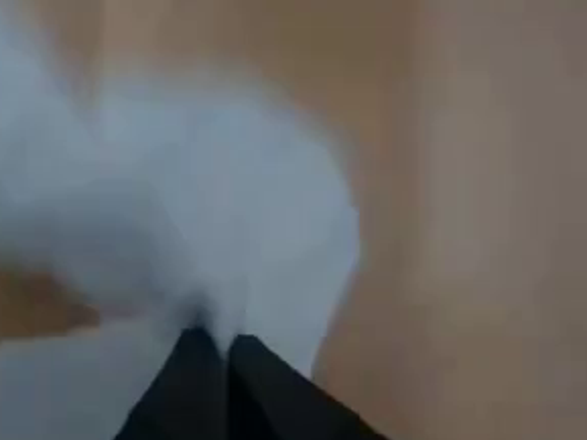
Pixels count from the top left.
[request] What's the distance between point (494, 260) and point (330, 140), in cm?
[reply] They're about 4.9 centimetres apart.
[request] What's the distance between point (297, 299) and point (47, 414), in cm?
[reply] They're about 6.4 centimetres apart.
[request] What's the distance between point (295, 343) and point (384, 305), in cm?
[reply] They're about 2.4 centimetres apart.
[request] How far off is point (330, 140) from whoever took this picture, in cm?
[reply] Its depth is about 16.8 centimetres.
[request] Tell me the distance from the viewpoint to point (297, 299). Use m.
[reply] Close to 0.157 metres.
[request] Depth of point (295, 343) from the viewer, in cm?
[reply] Depth: 15.5 centimetres.
